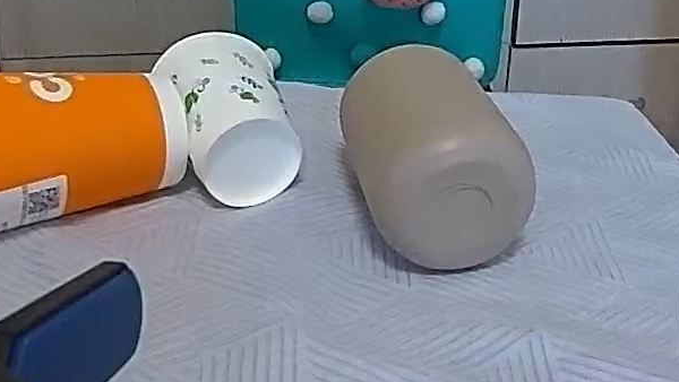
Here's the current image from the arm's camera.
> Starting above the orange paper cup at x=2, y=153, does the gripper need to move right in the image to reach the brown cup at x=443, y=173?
yes
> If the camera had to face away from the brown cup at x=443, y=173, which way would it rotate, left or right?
left
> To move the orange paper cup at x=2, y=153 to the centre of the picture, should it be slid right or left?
right
